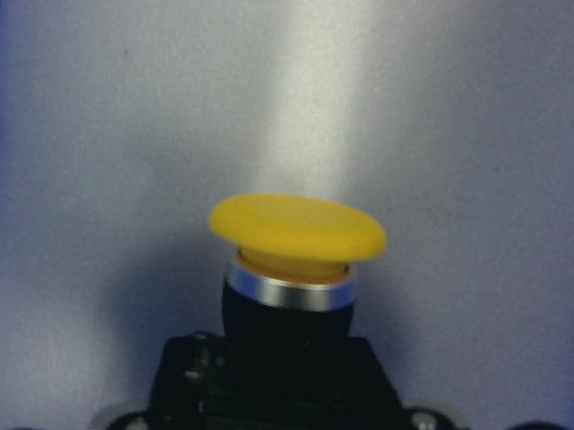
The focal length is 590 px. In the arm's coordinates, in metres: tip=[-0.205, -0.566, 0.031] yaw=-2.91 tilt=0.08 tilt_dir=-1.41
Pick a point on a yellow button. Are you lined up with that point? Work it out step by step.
Yellow button: pixel (298, 237)
Going straight down, the gripper lands at: (265, 365)
Gap right in the image ≈ 0.006 m
Gap up in the image ≈ 0.042 m
Image right, in the arm's axes = (cos(yaw), sin(yaw)) = (cos(-2.91), sin(-2.91)) = (-0.973, -0.230)
Image up, in the arm's axes = (-sin(yaw), cos(yaw)) = (0.230, -0.973)
Move = gap right × image right + gap up × image up = 0.006 × (-0.973, -0.230) + 0.042 × (0.230, -0.973) = (0.004, -0.042) m
Target = tip + move = (-0.205, -0.566) + (0.004, -0.042) = (-0.201, -0.608) m
Distance to move = √(0.004² + (-0.042)²) = 0.042 m
Lined up (within 0.02 m)? 0.042 ≥ 0.02, so no
